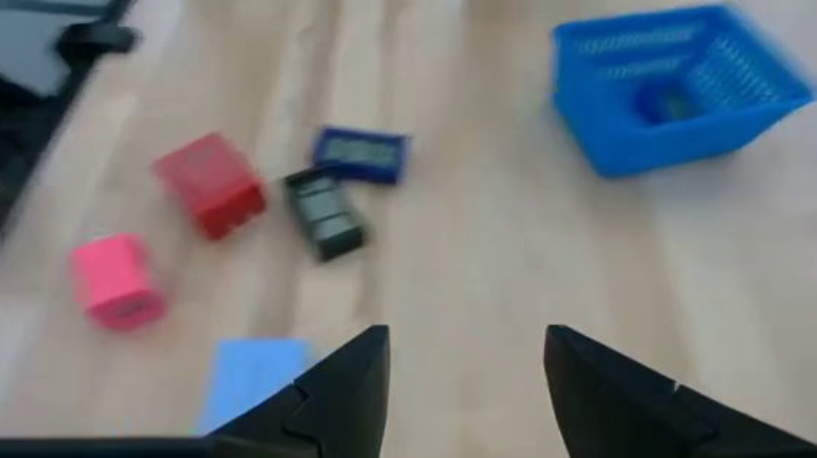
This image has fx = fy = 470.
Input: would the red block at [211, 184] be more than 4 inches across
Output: No
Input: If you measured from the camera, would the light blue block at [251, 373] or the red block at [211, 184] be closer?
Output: The light blue block
